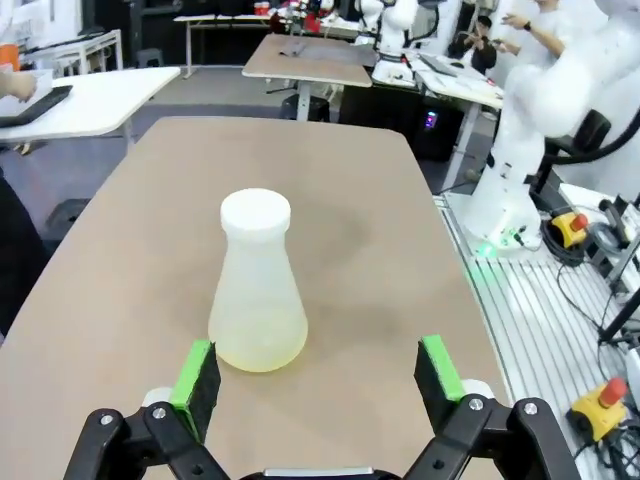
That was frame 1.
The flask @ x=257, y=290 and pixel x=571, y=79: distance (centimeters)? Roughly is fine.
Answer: The vector from the flask @ x=257, y=290 to pixel x=571, y=79 has a length of 62 centimeters.
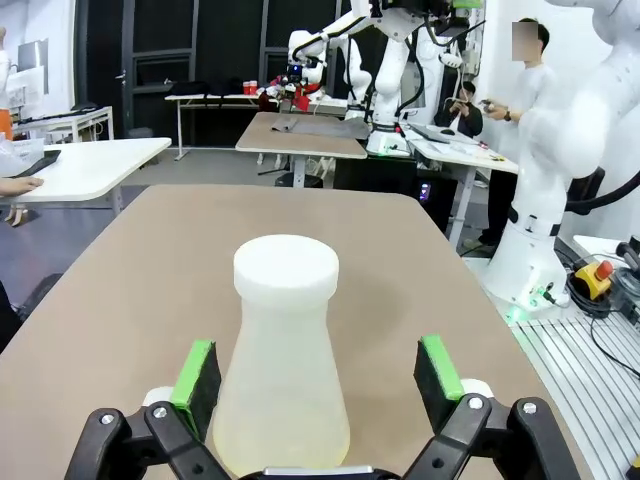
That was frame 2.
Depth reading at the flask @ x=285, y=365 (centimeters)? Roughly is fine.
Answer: The depth of the flask @ x=285, y=365 is 17 centimeters.
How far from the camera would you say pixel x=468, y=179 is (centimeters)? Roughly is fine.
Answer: Pixel x=468, y=179 lies at roughly 178 centimeters from the camera.
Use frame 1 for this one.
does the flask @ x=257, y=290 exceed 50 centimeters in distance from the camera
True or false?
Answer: False.
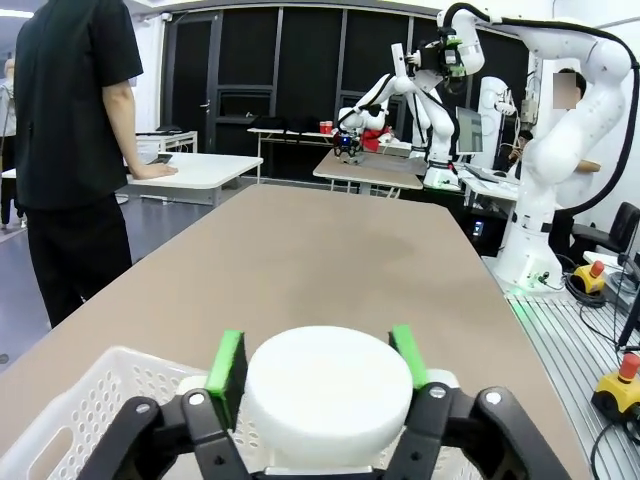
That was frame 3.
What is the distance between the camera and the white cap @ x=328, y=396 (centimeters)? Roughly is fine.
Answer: The distance from the camera to the white cap @ x=328, y=396 is 9 centimeters.
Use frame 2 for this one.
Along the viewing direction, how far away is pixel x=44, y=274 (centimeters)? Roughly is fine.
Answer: The image puts pixel x=44, y=274 at a depth of 194 centimeters.
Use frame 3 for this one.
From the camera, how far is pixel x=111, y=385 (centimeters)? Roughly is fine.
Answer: Along the camera's viewing axis, pixel x=111, y=385 is 23 centimeters out.
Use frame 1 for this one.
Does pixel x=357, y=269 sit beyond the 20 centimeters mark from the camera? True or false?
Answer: True.
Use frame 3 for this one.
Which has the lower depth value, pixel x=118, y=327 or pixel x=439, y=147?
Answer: Between pixel x=118, y=327 and pixel x=439, y=147, the one closer to the camera is pixel x=118, y=327.
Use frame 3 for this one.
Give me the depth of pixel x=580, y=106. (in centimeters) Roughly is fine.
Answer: Along the camera's viewing axis, pixel x=580, y=106 is 67 centimeters out.
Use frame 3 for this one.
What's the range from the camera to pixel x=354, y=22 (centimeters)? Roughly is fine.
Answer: From the lens, pixel x=354, y=22 is about 427 centimeters away.
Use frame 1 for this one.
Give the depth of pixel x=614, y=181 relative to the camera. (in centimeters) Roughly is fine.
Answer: The distance between the lens and pixel x=614, y=181 is 186 centimeters.
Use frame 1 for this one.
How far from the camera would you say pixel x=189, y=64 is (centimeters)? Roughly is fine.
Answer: In camera coordinates, pixel x=189, y=64 has a depth of 396 centimeters.
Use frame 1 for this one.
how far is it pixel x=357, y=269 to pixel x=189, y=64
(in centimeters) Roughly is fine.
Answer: The estimated distance from pixel x=189, y=64 to pixel x=357, y=269 is 452 centimeters.
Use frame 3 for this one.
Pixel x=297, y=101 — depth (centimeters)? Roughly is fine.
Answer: Along the camera's viewing axis, pixel x=297, y=101 is 481 centimeters out.
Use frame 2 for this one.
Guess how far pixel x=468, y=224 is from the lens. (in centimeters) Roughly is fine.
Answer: Pixel x=468, y=224 is at a depth of 297 centimeters.
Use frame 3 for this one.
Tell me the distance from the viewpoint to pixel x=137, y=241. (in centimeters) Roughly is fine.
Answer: The camera is separated from pixel x=137, y=241 by 302 centimeters.
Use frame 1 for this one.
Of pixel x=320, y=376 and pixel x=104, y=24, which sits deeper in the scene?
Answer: Checking pixel x=320, y=376 against pixel x=104, y=24, the farther from the camera turns out to be pixel x=104, y=24.
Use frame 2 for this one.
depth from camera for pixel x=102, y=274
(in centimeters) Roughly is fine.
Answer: The camera sees pixel x=102, y=274 at a depth of 43 centimeters.
